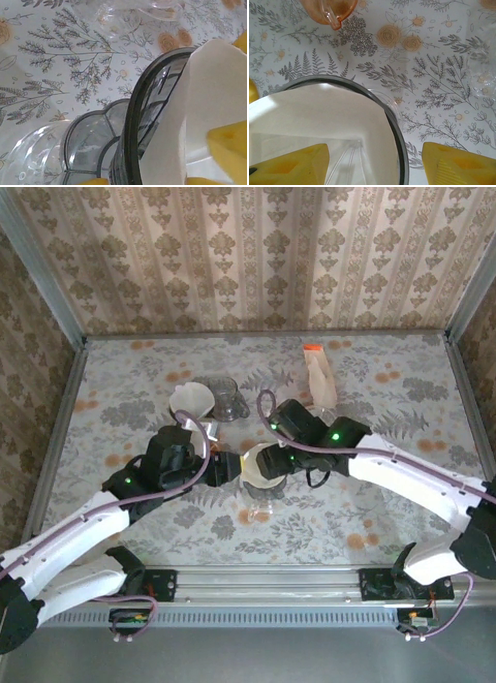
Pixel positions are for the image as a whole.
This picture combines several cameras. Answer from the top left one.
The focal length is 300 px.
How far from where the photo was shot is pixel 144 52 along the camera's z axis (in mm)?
371

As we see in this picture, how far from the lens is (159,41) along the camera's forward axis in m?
0.39

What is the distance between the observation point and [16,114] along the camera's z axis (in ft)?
0.85

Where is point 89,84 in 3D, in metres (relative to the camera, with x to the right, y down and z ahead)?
(-0.034, -0.009, 0.310)

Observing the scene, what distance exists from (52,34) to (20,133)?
0.10 metres

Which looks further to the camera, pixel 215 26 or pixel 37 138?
pixel 215 26

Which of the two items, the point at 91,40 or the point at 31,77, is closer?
the point at 31,77

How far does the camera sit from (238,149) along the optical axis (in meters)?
0.11

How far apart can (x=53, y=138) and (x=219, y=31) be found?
34.2 centimetres

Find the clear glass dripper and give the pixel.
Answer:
[128, 158]

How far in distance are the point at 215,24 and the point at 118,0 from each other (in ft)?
0.80

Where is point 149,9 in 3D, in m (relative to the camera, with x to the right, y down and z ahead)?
(0.035, -0.112, 0.396)

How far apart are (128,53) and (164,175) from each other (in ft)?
0.85

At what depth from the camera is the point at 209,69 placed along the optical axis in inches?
5.60

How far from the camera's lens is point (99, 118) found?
0.18m

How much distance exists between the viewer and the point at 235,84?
14.8 cm

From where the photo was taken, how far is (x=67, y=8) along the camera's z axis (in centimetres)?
32.3

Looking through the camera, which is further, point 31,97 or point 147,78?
point 31,97
